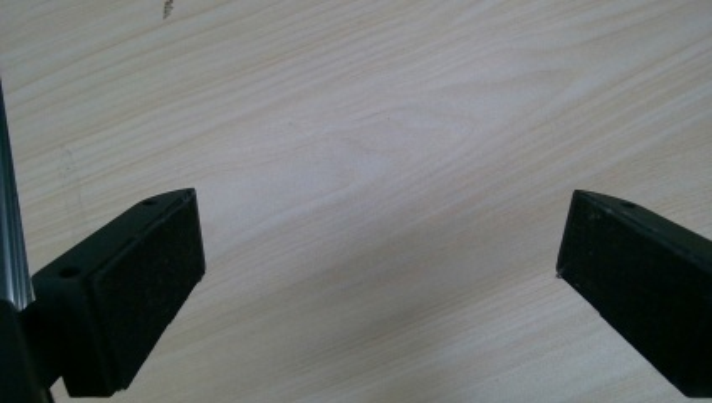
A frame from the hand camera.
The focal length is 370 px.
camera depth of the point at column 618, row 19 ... 196 mm
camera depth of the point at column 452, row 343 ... 166 mm
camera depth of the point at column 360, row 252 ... 179 mm
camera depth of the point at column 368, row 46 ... 206 mm
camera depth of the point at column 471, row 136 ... 188 mm
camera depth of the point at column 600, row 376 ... 157 mm
